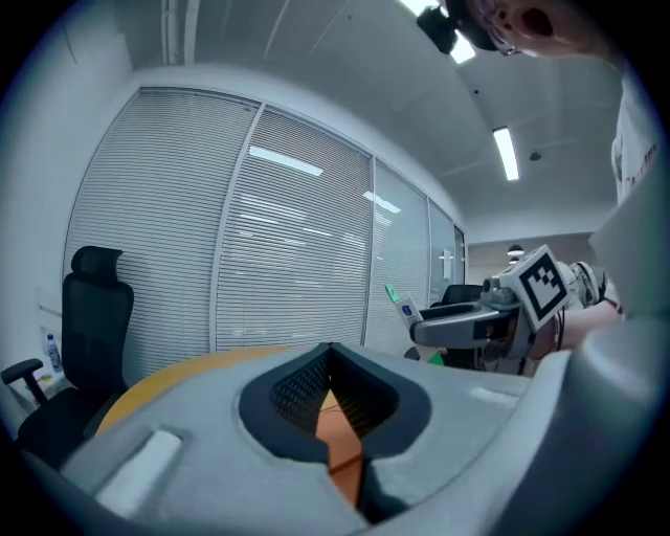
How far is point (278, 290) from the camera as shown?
924mm

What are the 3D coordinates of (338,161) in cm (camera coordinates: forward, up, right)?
(118.4, 87.8, 4.0)

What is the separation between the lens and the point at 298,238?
1.000 metres

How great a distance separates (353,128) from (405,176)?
0.826 metres

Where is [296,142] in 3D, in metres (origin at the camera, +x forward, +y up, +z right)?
(0.991, 0.926, -0.278)

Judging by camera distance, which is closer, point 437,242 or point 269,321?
point 269,321

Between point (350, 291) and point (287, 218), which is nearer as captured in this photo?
point (287, 218)

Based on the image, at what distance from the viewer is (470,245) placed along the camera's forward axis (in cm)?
303.6

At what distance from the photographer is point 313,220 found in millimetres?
1057

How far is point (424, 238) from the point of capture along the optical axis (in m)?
1.849

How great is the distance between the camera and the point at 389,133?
162.8 cm

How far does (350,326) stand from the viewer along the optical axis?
120.1 cm

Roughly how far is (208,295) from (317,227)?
2.598 ft

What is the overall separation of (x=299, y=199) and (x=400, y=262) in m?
1.137

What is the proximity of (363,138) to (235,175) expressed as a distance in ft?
4.410

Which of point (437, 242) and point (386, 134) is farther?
point (437, 242)

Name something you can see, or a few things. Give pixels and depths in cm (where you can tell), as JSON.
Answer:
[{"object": "container", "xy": [340, 462]}, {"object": "package", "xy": [403, 307], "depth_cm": 16.9}]

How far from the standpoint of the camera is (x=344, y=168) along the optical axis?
121.9 centimetres
